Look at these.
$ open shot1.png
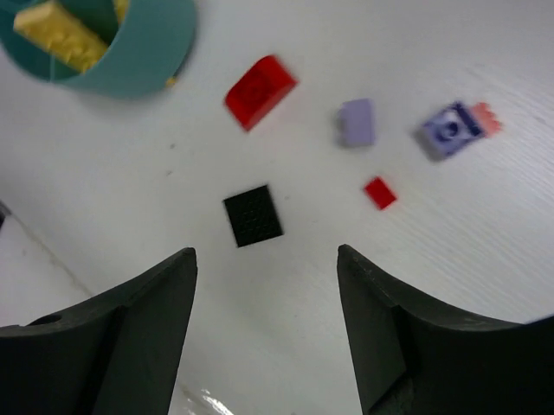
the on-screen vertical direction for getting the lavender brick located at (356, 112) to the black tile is down
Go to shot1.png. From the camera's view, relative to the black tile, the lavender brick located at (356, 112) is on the right.
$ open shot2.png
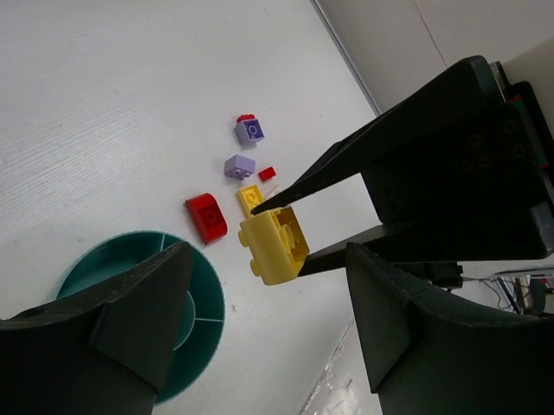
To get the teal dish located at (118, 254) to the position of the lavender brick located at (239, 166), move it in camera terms 0.108 m to the right, 0.106 m up and 0.123 m forward.
